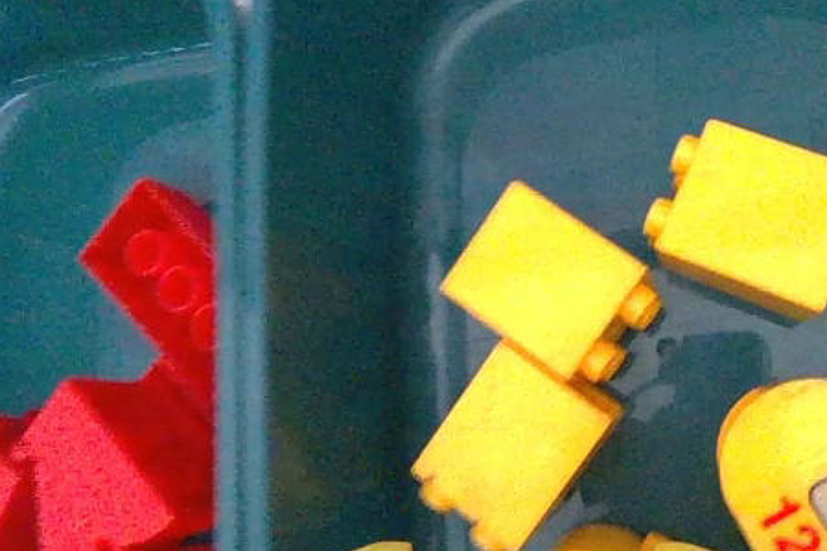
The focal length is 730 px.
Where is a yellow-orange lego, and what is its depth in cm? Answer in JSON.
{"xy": [514, 441], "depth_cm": 16.6}
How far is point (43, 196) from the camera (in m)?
0.246
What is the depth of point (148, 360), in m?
0.231
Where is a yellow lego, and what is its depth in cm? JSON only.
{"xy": [763, 216], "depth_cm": 15.6}
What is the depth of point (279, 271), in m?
0.153
